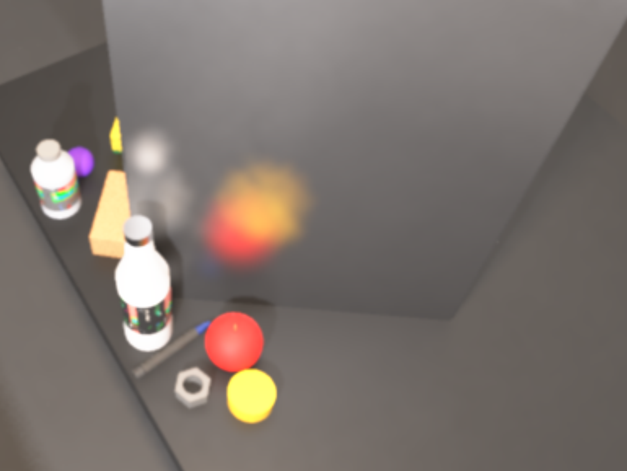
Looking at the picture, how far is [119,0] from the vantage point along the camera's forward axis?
0.605m

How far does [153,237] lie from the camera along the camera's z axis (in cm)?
88.8

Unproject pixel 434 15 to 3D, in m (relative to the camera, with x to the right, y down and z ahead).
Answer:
(0.091, -0.171, 0.628)

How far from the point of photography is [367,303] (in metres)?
1.009

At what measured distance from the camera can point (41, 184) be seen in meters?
0.993

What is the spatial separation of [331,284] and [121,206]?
11.86 inches

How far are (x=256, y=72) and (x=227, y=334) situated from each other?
0.360 metres

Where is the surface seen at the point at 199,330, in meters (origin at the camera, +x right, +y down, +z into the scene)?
(-0.144, 0.120, 0.973)

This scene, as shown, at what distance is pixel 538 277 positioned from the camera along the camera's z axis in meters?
1.095

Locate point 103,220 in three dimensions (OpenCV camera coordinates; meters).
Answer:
(-0.280, -0.019, 1.009)

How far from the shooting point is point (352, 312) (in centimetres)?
102.8

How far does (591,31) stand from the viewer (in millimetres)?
646

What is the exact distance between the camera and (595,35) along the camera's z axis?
649 millimetres

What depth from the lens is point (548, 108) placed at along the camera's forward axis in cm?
71.7
